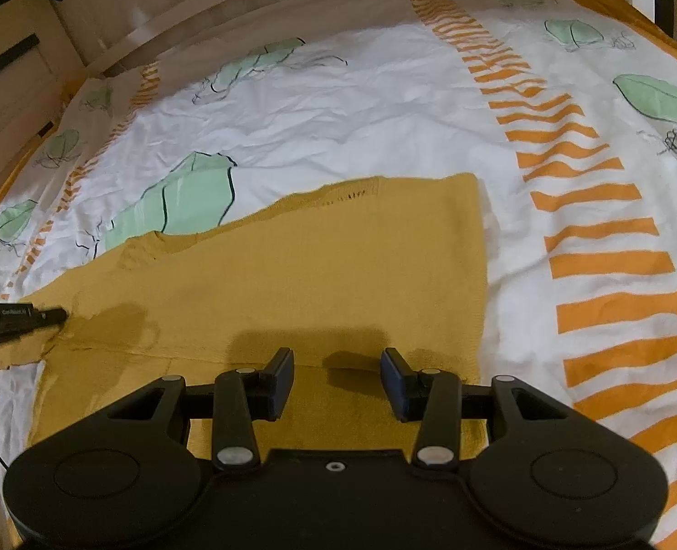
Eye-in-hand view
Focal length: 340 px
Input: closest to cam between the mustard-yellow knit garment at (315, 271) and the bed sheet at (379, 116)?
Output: mustard-yellow knit garment
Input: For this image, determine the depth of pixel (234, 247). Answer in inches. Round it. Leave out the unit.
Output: 9
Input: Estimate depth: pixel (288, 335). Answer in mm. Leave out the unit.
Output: 177
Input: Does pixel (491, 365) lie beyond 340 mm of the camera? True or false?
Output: false
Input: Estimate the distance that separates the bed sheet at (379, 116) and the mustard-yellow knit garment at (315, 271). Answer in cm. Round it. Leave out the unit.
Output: 19
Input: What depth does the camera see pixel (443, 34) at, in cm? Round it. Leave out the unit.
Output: 41
